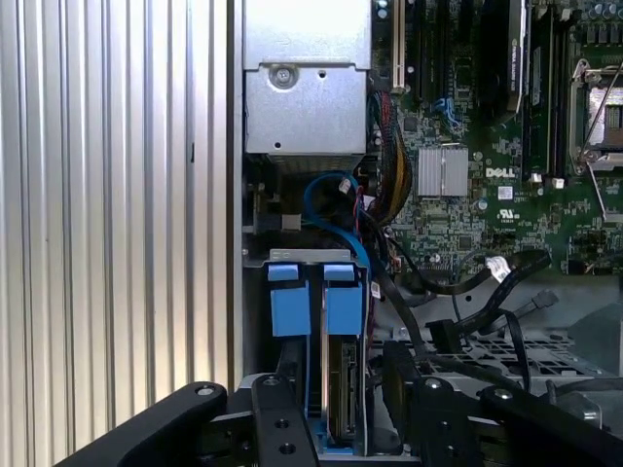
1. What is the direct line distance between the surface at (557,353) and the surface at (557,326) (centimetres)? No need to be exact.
5 cm
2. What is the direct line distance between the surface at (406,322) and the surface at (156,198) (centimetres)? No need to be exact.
26 cm
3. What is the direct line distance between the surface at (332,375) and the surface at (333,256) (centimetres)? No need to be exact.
7 cm
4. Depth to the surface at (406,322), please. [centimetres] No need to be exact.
25 cm
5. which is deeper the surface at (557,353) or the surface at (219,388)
the surface at (557,353)
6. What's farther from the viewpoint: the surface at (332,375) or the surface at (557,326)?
the surface at (557,326)
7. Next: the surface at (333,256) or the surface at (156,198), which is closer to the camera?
the surface at (333,256)
